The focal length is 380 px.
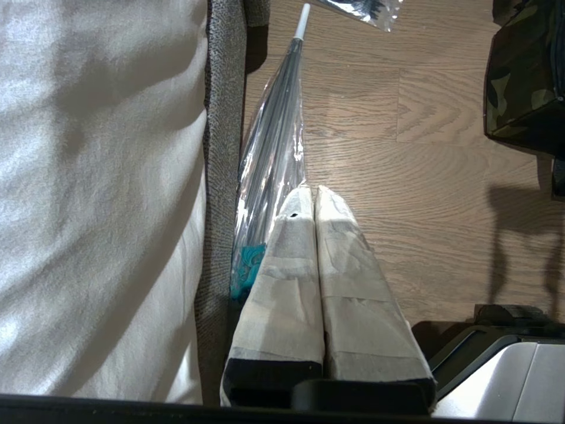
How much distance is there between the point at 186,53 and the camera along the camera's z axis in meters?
0.24

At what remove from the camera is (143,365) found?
0.653ft

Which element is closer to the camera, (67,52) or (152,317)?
(67,52)

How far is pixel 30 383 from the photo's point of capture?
0.12 m

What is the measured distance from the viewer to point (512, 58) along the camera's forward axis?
60.4 cm

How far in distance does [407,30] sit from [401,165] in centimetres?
23.7

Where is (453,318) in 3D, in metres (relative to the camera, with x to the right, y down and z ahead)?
(0.286, 0.179, 0.638)

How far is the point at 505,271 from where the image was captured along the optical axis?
64.3 cm

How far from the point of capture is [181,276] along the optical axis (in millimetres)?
256

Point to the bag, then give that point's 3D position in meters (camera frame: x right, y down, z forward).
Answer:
(517, 88), at (0.357, -0.188, 0.583)

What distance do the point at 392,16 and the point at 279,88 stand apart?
235mm

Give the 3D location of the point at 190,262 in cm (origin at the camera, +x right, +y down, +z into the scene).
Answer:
(-6.6, 3.6, 26.6)

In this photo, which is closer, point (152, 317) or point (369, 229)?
point (152, 317)

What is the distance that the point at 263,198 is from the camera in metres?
0.61

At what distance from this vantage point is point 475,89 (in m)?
0.66

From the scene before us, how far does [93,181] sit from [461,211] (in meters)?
0.62

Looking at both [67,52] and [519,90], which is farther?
[519,90]
